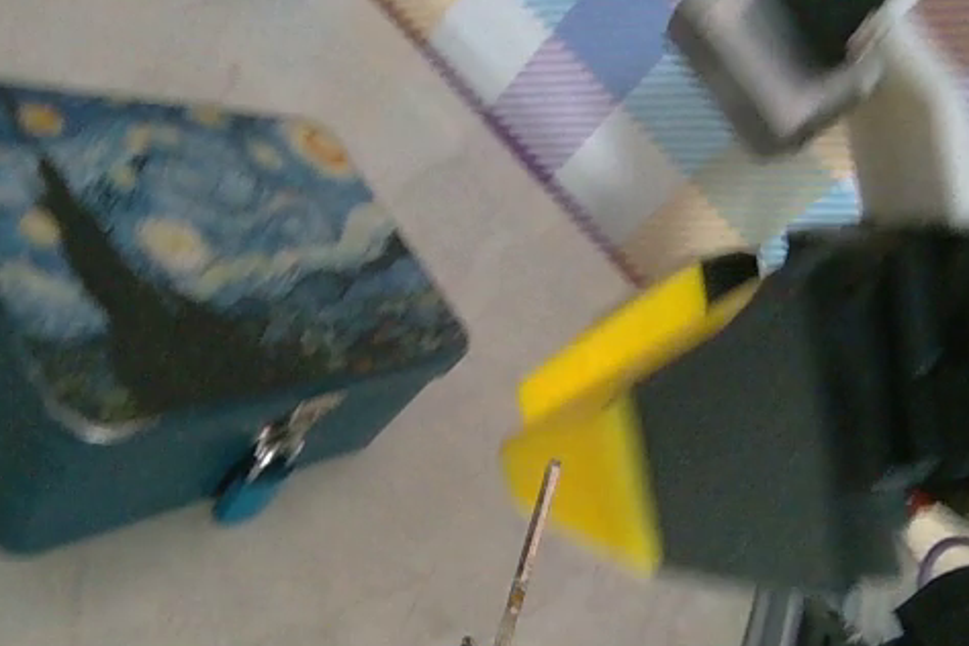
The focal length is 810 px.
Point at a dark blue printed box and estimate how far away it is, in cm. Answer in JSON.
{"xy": [152, 307], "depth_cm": 23.3}
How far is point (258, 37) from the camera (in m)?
0.522
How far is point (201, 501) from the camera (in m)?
0.292
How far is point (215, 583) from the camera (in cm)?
27.8
